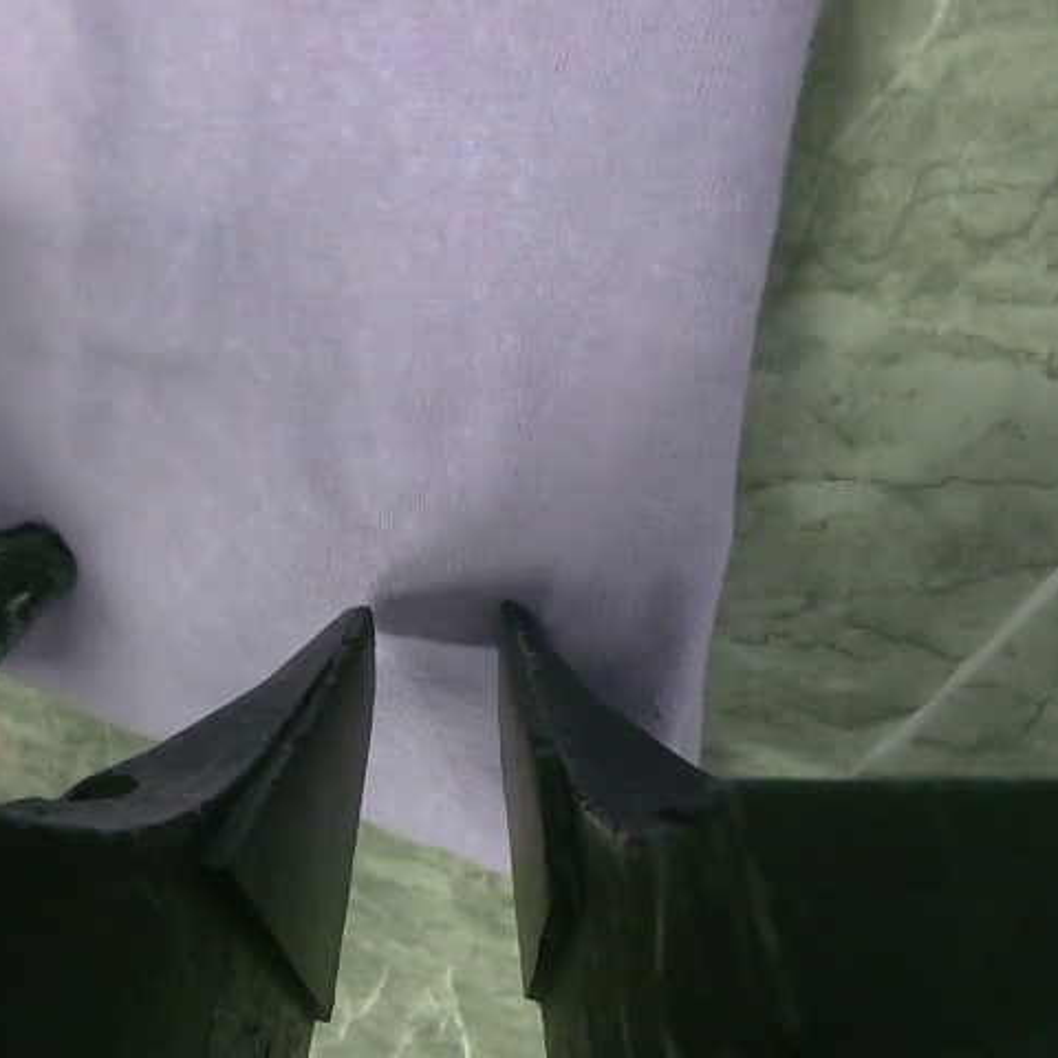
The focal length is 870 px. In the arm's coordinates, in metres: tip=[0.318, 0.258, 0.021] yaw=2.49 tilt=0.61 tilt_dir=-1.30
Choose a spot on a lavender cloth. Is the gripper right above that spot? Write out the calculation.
Lavender cloth: pixel (327, 307)
Where the gripper would land: (443, 622)
Gap right in the picture ≈ -0.021 m
Gap up in the picture ≈ 0.053 m
Picture right, in the arm's axes = (cos(yaw), sin(yaw)) = (cos(2.49), sin(2.49)) = (-0.795, 0.606)
Picture up, in the arm's axes = (-sin(yaw), cos(yaw)) = (-0.606, -0.795)
Move = gap right · picture right + gap up · picture up = -0.021 · (-0.795, 0.606) + 0.053 · (-0.606, -0.795) = (-0.015, -0.055) m
New position = tip + move = (0.318, 0.258) + (-0.015, -0.055) = (0.303, 0.203) m
Length of the move = √((-0.015)² + (-0.055)²) = 0.057 m
Lined up (within 0.02 m)? 0.057 ≥ 0.02, so no
